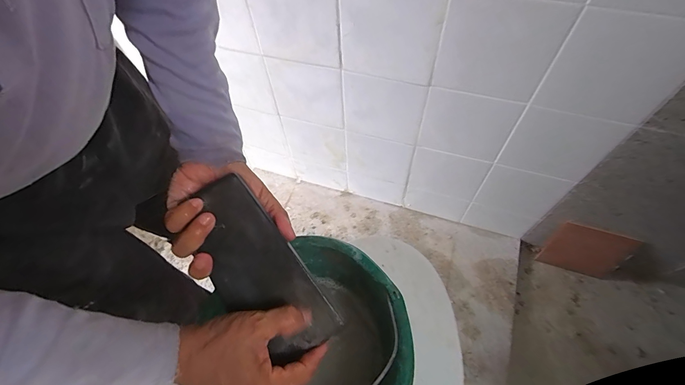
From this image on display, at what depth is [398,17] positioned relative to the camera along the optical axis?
0.624 metres

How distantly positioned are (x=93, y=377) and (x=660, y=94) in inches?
33.48

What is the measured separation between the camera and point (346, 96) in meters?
0.809

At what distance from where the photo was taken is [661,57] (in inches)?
20.34

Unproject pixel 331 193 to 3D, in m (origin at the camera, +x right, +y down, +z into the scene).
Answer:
(-0.038, 0.004, 1.155)

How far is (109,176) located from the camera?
0.378m

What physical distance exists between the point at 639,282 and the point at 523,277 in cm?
31.9

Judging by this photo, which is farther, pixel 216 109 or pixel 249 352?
pixel 216 109

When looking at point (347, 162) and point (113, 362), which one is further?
point (347, 162)

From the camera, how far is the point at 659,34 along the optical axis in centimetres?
48.8

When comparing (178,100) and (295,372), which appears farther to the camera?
(178,100)

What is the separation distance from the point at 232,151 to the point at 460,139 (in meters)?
0.619

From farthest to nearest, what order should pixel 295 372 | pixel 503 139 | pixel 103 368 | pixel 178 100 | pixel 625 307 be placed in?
pixel 625 307, pixel 503 139, pixel 178 100, pixel 295 372, pixel 103 368

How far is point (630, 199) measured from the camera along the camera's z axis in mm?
783

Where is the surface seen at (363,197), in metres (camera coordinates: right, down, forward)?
(0.074, 0.018, 1.169)

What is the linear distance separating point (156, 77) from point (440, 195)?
865mm

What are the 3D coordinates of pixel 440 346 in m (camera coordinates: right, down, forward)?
(0.161, 0.252, 0.536)

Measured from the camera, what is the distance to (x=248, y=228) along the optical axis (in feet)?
1.059

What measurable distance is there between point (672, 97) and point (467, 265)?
632mm

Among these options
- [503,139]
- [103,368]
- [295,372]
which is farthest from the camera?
[503,139]

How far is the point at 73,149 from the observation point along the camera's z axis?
290 millimetres

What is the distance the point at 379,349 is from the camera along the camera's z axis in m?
0.452

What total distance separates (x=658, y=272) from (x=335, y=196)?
96.4 centimetres
